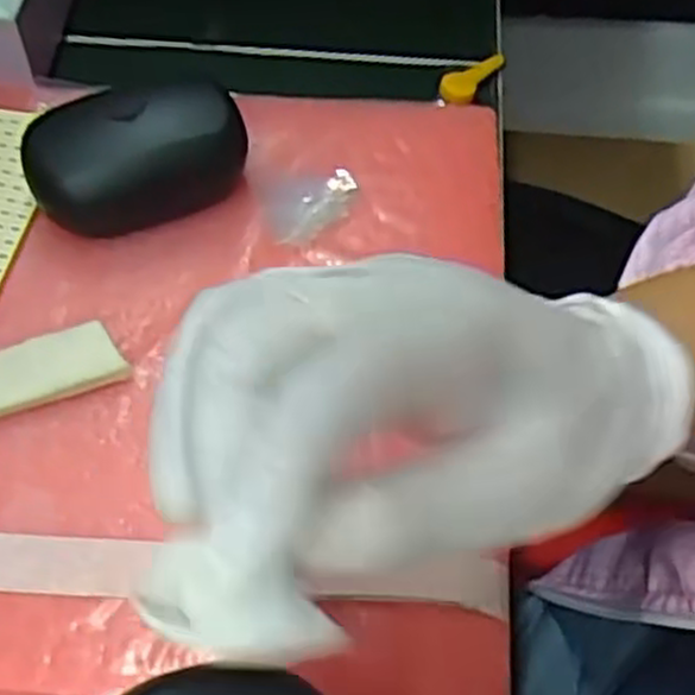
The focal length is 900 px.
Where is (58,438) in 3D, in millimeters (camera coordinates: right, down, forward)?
(-100, 32, 307)

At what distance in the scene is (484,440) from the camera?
0.615 ft

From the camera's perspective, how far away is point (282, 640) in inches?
6.47

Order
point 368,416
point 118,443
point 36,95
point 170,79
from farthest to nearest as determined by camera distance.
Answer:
point 170,79
point 36,95
point 118,443
point 368,416

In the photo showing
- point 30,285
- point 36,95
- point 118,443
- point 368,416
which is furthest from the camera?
point 36,95

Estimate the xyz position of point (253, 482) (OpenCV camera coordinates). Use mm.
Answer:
(-18, 26, 170)

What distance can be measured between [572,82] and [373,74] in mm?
539

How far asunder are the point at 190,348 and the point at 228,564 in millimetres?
51

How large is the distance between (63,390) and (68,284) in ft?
0.168

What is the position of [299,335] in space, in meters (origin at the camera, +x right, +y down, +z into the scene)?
(-0.010, -0.002, 0.185)

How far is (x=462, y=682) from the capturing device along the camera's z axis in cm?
26.5

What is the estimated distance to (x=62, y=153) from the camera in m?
0.337

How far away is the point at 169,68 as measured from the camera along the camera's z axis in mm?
437

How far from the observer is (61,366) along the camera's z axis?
1.030 feet

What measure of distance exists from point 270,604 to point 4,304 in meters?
0.214

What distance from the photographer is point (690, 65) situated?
920 mm

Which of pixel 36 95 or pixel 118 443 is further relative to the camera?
pixel 36 95

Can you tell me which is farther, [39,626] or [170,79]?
[170,79]

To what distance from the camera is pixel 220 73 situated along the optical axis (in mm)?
438

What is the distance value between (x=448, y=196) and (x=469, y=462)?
8.43 inches

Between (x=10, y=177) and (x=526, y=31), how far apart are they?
63.2 centimetres

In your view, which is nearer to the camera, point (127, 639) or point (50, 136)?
point (127, 639)

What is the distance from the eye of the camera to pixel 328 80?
0.444 m
